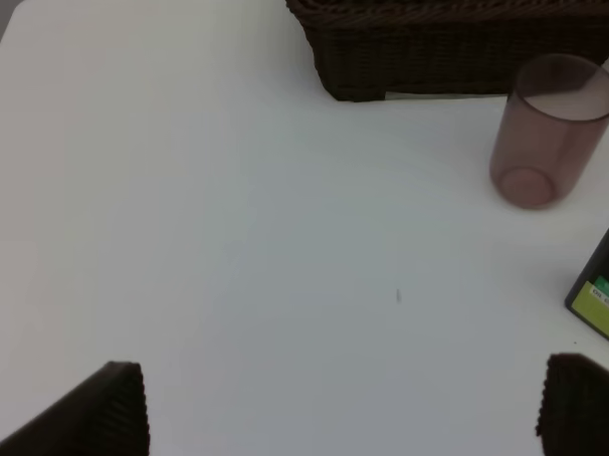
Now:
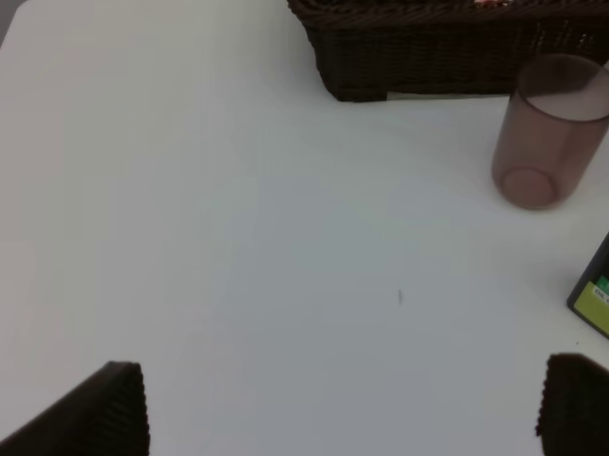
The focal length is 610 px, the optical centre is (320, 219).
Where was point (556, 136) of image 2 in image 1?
[554, 136]
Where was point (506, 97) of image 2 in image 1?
[504, 97]
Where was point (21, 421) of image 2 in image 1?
[20, 421]
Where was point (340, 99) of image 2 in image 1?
[338, 99]
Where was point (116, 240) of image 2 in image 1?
[114, 240]
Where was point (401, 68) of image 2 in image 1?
[399, 68]
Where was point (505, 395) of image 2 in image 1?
[503, 394]
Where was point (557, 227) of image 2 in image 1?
[555, 227]
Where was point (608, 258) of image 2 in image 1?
[606, 258]
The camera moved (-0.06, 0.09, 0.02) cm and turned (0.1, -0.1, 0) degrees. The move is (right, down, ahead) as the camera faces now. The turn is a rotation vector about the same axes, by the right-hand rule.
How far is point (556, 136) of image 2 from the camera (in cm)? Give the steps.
Same point in image 1: (554, 136)
Lens distortion: small
With the camera's turn undone = (554, 136) rotated by (-0.1, 0.1, 0) degrees = (555, 137)
Disparity in x = 555 − 556 = -1 px, too small to triangulate
Depth by eye ≈ 41.3 cm
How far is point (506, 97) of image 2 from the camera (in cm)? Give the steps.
Same point in image 1: (504, 97)
Lens distortion: small
With the camera's turn undone = (504, 97) rotated by (-0.1, 0.1, 0) degrees = (505, 98)
Disparity in x = 505 − 506 = -1 px, too small to triangulate
Depth by eye ≈ 56.7 cm
